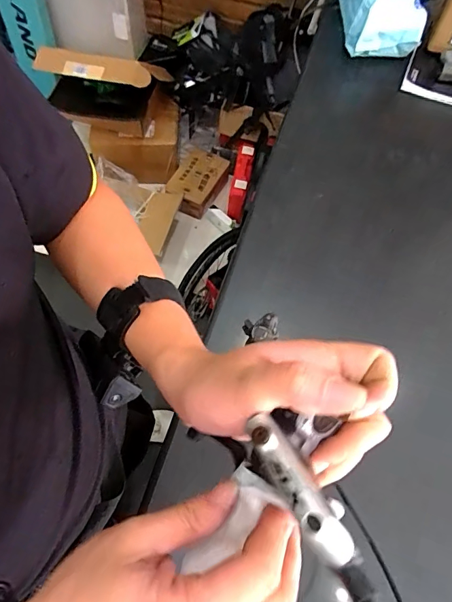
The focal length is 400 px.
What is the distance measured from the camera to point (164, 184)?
164.7 centimetres

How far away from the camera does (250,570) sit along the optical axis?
0.538ft

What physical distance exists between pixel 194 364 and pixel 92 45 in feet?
5.517

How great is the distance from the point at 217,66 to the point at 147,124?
0.314 meters

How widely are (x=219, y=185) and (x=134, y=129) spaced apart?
38.4cm

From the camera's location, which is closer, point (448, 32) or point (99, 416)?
point (99, 416)

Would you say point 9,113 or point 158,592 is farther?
point 9,113

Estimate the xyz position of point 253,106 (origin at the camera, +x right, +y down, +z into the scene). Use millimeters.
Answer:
(83, -686, 1539)

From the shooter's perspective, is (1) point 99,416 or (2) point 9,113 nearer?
(2) point 9,113

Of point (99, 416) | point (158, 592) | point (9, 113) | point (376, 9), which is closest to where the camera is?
point (158, 592)

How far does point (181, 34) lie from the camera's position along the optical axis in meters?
1.573

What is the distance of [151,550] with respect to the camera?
0.186 metres

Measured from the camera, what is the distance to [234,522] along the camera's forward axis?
0.661 ft

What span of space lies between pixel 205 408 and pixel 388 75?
34.08 inches

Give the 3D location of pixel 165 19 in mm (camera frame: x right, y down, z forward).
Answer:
(-238, -1024, 1576)

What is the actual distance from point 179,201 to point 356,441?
1.550 meters

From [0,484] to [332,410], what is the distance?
8.47 inches

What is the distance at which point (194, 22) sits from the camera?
4.842 ft

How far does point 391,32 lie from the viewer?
754 mm

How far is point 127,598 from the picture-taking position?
161 millimetres

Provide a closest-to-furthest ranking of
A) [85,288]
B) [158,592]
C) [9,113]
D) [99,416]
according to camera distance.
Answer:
[158,592] < [9,113] < [85,288] < [99,416]

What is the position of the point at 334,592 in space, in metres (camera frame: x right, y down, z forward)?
(0.141, 0.389, 0.512)

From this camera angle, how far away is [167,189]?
1660 millimetres
